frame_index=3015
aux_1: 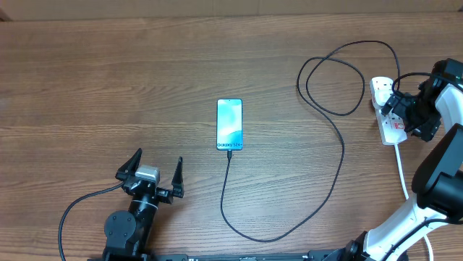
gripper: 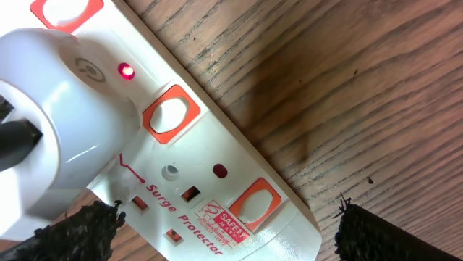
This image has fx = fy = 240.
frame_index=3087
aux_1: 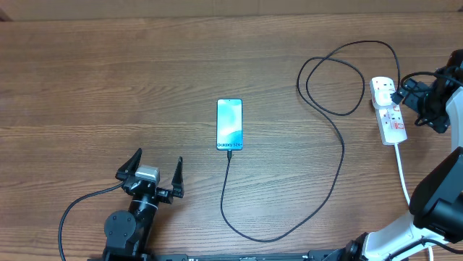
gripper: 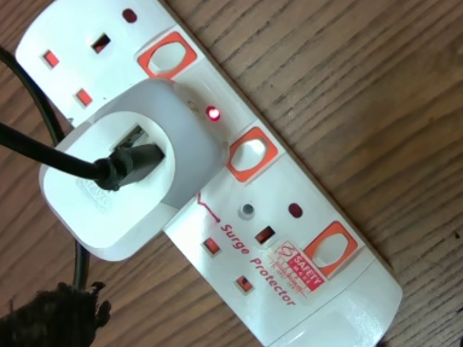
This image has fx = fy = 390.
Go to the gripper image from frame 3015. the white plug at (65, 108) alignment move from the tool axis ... 4.3 cm to the left, 5.1 cm up.
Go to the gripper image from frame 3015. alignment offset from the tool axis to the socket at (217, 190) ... 0.5 cm to the left, 0.5 cm up.
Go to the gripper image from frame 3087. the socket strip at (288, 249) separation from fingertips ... 7.6 cm.
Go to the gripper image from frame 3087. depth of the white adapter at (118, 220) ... 14.0 cm.
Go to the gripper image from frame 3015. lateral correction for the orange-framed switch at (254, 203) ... 1.1 cm to the right.
